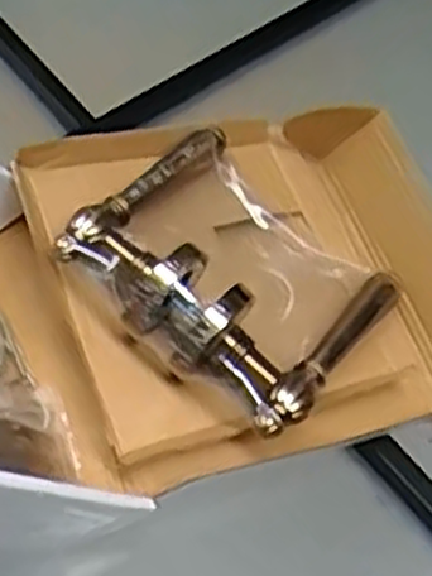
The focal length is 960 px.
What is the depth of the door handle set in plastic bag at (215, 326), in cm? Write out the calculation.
Edges: (76, 210), (310, 412)
Real size ≈ 15.9 cm
Apparent size = √((310 - 76)² + (412 - 210)²) = 309 px
Distance from the camera = focal length · real size / apparent size = 960 · 15.9 / 309 = 49.4 cm
